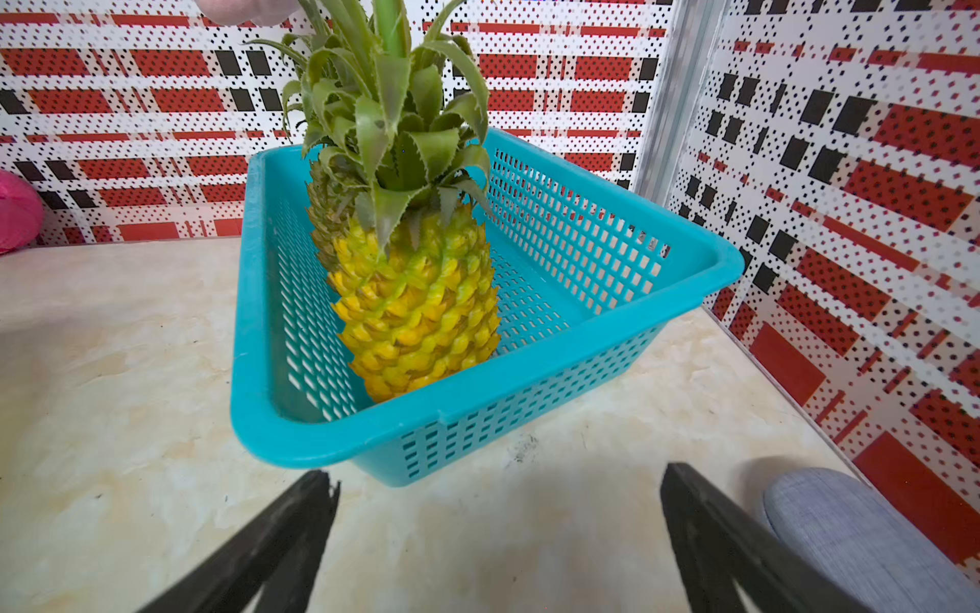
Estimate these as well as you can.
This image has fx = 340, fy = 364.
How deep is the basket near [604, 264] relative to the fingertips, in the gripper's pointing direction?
21.3 cm from the fingertips.
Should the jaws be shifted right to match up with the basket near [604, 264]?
yes
